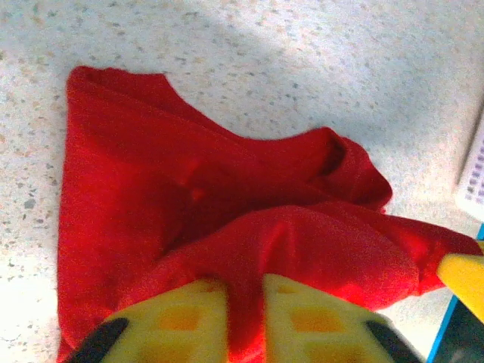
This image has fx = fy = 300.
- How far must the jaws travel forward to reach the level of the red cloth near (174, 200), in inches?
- Close to 2.8 in.
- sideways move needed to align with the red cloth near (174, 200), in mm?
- From here, 40 mm to the left.
